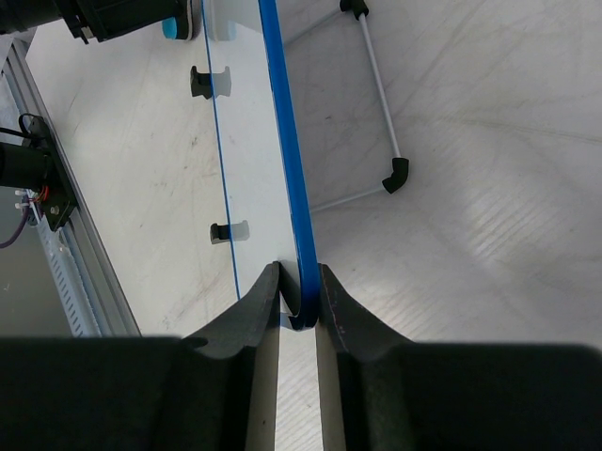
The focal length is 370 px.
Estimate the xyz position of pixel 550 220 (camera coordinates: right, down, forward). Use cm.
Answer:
(14.4, -0.6, 21.0)

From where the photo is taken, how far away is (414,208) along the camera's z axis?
253mm

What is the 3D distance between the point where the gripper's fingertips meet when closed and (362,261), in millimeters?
132

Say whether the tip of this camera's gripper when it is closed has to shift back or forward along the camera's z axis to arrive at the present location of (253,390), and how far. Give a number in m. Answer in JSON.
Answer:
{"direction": "back", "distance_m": 0.091}

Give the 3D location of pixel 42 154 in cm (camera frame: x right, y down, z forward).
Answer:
(-37.8, -11.1, 52.9)

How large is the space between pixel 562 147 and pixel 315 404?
9.68 inches

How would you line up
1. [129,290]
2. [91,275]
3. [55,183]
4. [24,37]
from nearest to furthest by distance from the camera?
[129,290] → [91,275] → [55,183] → [24,37]

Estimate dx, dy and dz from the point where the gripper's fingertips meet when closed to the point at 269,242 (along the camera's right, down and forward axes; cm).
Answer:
(-1.2, -1.2, 0.7)

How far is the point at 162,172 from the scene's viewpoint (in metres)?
0.408

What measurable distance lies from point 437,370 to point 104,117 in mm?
549

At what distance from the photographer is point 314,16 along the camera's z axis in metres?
0.302

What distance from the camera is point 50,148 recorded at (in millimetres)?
543

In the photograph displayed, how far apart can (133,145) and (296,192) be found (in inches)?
15.39

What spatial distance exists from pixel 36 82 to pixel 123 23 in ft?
1.310

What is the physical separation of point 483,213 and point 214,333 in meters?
0.202

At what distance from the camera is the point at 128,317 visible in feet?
1.423

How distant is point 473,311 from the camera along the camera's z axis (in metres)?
0.230

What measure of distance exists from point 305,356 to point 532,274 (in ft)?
0.573

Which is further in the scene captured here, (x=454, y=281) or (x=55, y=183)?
(x=55, y=183)

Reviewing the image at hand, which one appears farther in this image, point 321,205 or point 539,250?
point 321,205

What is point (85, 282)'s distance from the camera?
19.28 inches

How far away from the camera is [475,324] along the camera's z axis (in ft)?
0.752

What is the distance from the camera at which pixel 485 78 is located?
0.231 meters

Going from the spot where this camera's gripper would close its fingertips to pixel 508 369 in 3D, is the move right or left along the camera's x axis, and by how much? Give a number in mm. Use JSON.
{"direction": "right", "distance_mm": 20}

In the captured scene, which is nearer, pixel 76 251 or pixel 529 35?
pixel 529 35

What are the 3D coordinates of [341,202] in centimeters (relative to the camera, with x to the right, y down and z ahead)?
(3.1, -2.2, 28.3)

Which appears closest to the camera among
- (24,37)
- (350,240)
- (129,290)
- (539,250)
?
(539,250)
